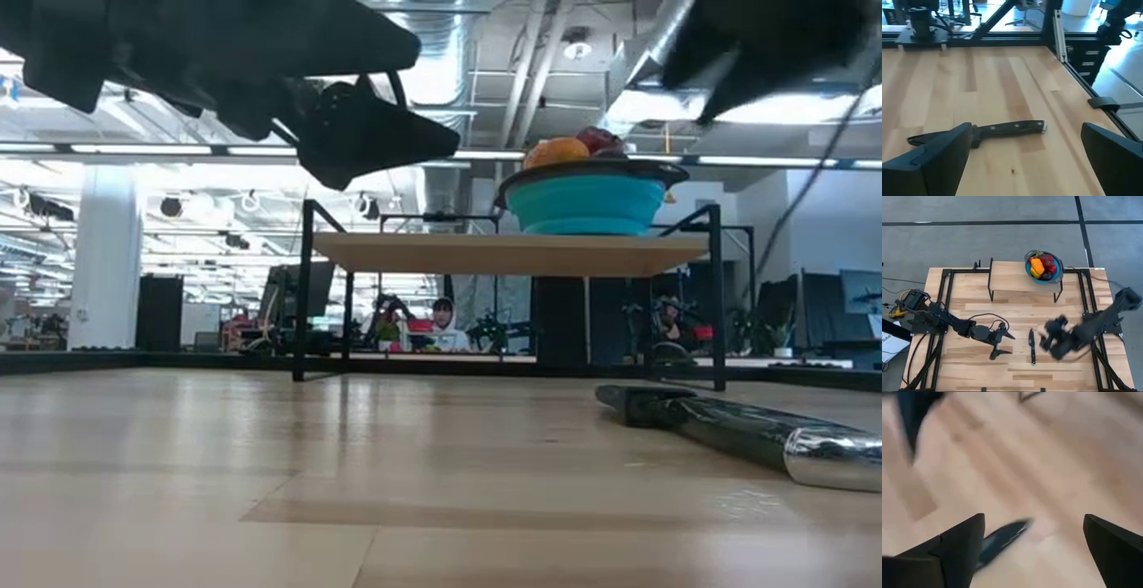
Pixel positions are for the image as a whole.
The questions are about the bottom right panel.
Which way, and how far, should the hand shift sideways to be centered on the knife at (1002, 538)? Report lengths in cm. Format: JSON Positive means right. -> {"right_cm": -3.4}
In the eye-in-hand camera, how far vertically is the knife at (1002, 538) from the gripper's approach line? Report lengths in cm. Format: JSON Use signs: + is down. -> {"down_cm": 10.3}
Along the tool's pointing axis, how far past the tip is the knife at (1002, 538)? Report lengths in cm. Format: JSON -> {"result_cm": 12.7}
